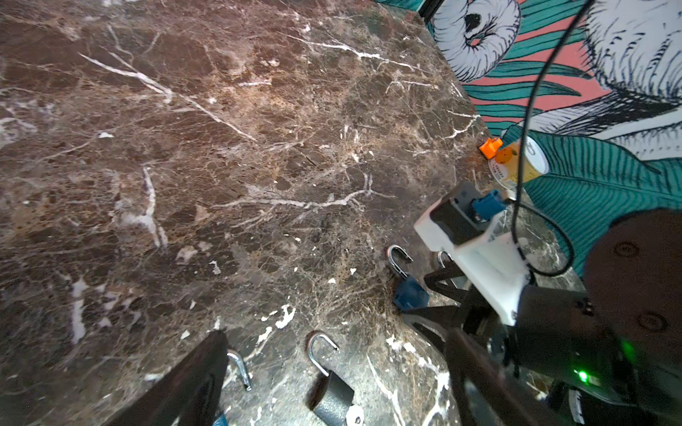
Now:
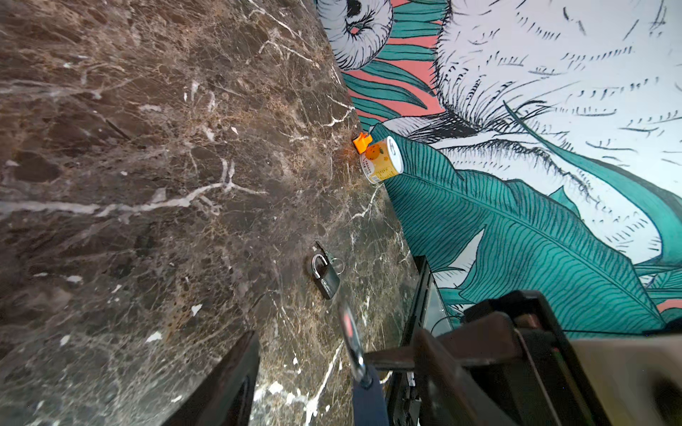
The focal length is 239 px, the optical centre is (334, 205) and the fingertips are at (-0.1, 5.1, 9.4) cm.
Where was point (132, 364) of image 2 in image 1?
[322, 292]
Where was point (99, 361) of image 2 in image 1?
[309, 285]
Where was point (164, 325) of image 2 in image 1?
[336, 275]
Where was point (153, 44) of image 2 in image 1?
[324, 108]
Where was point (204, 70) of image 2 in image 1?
[351, 116]
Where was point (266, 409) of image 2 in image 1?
[402, 359]
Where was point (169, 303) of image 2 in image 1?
[338, 263]
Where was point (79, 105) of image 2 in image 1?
[295, 151]
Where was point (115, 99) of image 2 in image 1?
[309, 145]
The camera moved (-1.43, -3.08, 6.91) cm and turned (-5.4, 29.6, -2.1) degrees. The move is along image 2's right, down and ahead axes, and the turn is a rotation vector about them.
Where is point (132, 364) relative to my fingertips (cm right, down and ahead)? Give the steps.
Same point in image 1: (322, 292)
Lens distortion: small
Without the rotation = (322, 292) rotated by (5.4, -29.6, 2.1) degrees = (181, 277)
Shift in y = 277 - 364 = -87 px
Pixels from centre = 277 - 205 = 72 px
Depth = (focal length * move down - pixels from centre * move ahead) / shift = (239 * (-3.08) - 72 * 6.91) / (-87) = (-736.12 - 497.52) / (-87) = -1233.64 / (-87) = 14.2 cm
Right of the camera ~ -12.0 cm
Down from the camera ~ 8.9 cm
Offset = (right, down, depth) - fingertips = (-12.0, 8.9, 14.2) - (-0.1, 5.1, 9.4) = (-11.9, 3.8, 4.8) cm
Between the fingers? no
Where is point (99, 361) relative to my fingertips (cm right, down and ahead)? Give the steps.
Same point in image 1: (309, 285)
Lens distortion: small
Without the rotation = (309, 285) rotated by (5.4, -29.6, 2.1) degrees = (163, 271)
Shift in y = 271 - 361 = -90 px
Pixels from centre = 271 - 205 = 66 px
Depth = (focal length * move down - pixels from centre * move ahead) / shift = (239 * (-3.08) - 66 * 6.91) / (-90) = (-736.12 - 456.06) / (-90) = -1192.18 / (-90) = 13.2 cm
Right of the camera ~ -12.9 cm
Down from the camera ~ 8.1 cm
Offset = (right, down, depth) - fingertips = (-12.9, 8.1, 13.2) - (-0.1, 5.1, 9.4) = (-12.8, 3.0, 3.8) cm
Between the fingers? no
